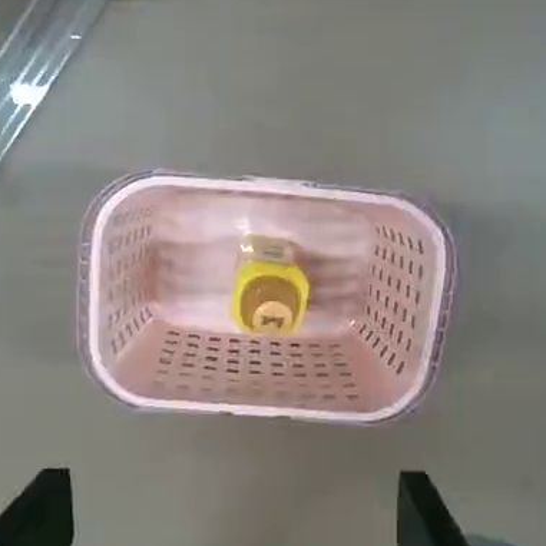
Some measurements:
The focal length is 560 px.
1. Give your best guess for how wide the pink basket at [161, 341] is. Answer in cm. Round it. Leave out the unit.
20
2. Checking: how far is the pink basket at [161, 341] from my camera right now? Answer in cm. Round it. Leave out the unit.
58
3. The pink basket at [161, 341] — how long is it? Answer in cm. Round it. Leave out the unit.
30
